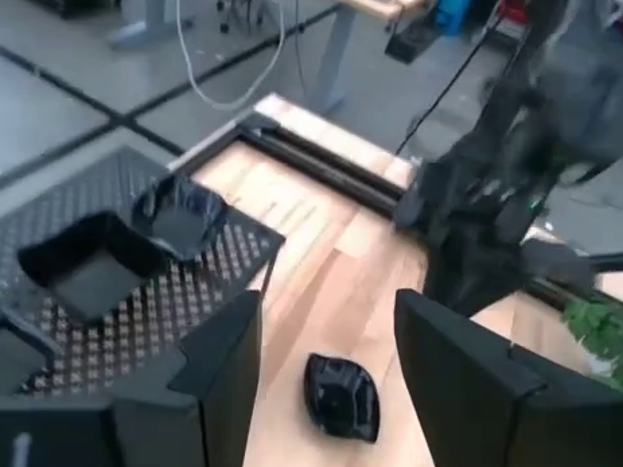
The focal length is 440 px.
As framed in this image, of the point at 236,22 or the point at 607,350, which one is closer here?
the point at 607,350

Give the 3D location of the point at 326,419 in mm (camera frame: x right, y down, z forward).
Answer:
(15, 191, 445)

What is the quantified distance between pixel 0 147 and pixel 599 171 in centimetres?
207.9

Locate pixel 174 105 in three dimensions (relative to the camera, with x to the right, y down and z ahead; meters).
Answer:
(-0.718, -0.667, 2.240)

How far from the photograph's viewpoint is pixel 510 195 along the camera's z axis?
36.9 cm

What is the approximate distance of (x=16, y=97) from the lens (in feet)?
6.440

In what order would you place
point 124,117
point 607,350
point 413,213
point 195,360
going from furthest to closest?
point 124,117 → point 413,213 → point 607,350 → point 195,360

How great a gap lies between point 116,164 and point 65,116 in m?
1.835

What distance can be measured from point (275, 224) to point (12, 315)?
386 millimetres

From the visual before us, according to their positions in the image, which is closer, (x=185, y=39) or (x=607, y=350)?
(x=607, y=350)

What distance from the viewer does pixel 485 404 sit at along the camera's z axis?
2.65 inches

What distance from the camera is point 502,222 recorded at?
0.366 m

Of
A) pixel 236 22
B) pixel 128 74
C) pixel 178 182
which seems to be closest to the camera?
pixel 178 182

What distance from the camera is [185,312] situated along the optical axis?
36.2 cm

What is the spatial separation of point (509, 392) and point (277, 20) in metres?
3.440

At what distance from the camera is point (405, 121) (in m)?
2.729

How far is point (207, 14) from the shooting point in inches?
119.29

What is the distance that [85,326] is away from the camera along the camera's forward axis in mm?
329

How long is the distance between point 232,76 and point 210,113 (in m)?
0.442

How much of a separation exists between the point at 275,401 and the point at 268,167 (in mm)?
399

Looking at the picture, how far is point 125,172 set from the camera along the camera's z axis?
454 mm

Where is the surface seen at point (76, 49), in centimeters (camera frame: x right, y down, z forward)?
(-131.6, -103.0, 235.9)

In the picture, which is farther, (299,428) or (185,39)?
(185,39)
